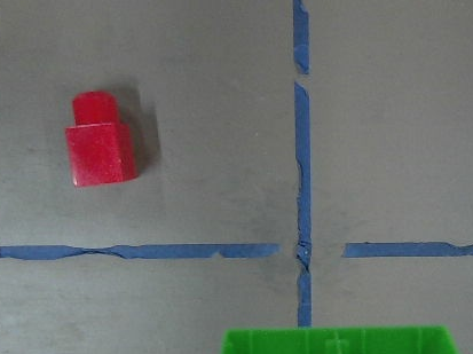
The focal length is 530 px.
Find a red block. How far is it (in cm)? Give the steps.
Position in the image: (100, 142)
Edges: (91, 91), (105, 182)
Size in pixels = √((105 - 91)² + (182 - 91)²) = 92 px
True size ≈ 5.8 cm
Depth = focal length · true size / size in pixels = 530 · 5.8 / 92 = 33.4 cm
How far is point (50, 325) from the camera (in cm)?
37.9
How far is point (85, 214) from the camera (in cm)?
36.5
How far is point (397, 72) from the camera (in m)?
0.353
